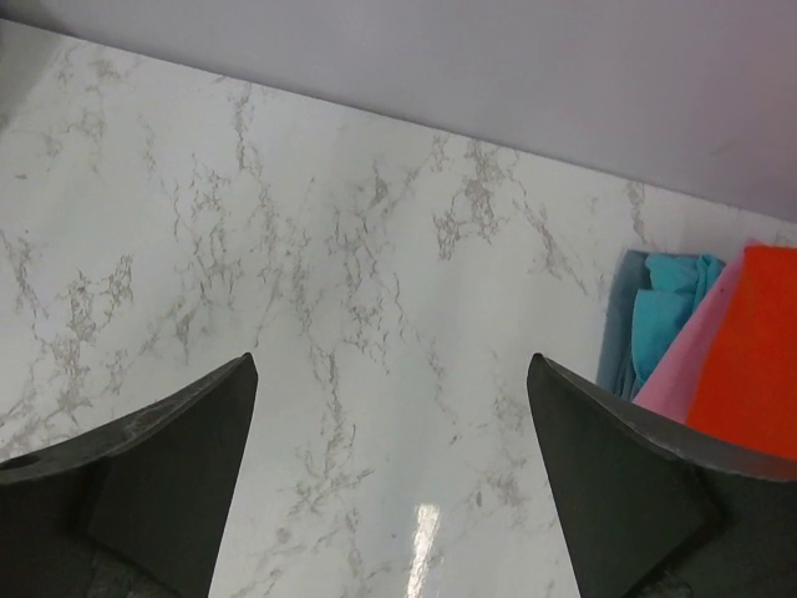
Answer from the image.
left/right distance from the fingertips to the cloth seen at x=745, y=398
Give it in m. right by 0.25
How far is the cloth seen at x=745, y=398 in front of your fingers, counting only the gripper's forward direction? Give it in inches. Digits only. 3
